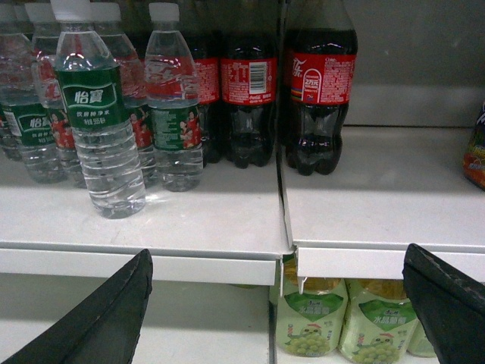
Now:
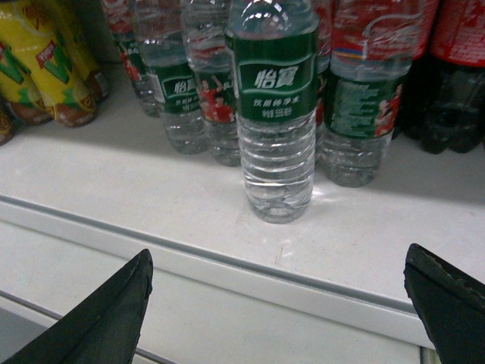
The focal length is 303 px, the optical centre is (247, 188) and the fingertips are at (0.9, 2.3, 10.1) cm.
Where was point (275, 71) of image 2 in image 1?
[87, 92]
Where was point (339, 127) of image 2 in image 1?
[159, 143]
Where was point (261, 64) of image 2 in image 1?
[76, 87]
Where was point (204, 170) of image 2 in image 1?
[61, 192]
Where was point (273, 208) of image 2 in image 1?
[110, 205]
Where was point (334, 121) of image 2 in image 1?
[156, 140]
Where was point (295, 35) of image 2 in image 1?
[97, 70]
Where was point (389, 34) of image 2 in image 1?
[175, 79]
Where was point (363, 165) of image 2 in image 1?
[182, 171]
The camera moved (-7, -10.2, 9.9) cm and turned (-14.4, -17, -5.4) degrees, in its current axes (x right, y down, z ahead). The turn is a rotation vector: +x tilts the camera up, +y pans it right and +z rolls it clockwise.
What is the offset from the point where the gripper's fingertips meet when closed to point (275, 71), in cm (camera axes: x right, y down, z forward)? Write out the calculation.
Match in image 1: (87, 92)
Lens distortion: small
Corrected for the turn = (87, 92) rotated by (14.4, 17, 5.4) degrees = (190, 3)
Shift in x = 190 - 275 = -85 px
Pixels from centre = 190 - 247 = -57 px
Depth = (focal length * move right - pixels from centre * move ahead) / shift = (303 * (-7) - (-57) * 9.9) / (-85) = (-2121 - (-564.3)) / (-85) = -1556.7 / (-85) = 18.3 cm
Right of the camera = (x - centre x) * depth / focal length = (275 - 247) * 18.3 / 303 = 1.7 cm
Down from the camera = (y - centre y) * depth / focal length = (71 - 188) * 18.3 / 303 = -7.1 cm
Offset = (right, down, depth) - fingertips = (1.7, -7.1, 18.3) - (0.9, 2.3, 10.1) = (0.8, -9.4, 8.2) cm
Would the fingertips close on that exact spot? no
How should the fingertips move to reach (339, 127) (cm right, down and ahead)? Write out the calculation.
Match in image 1: (159, 143)
Lens distortion: small
Corrected for the turn = (159, 143) rotated by (14.4, 17, 5.4) degrees = (257, 59)
Shift in x = 257 - 339 = -82 px
Pixels from centre = 257 - 247 = 10 px
Depth = (focal length * move right - pixels from centre * move ahead) / shift = (303 * (-7) - 10 * 9.9) / (-82) = (-2121 - 99) / (-82) = -2220 / (-82) = 27.1 cm
Right of the camera = (x - centre x) * depth / focal length = (339 - 247) * 27.1 / 303 = 8.2 cm
Down from the camera = (y - centre y) * depth / focal length = (127 - 188) * 27.1 / 303 = -5.5 cm
Offset = (right, down, depth) - fingertips = (8.2, -5.5, 27.1) - (0.9, 2.3, 10.1) = (7.3, -7.8, 17.0) cm
Would the fingertips close on that exact spot? no
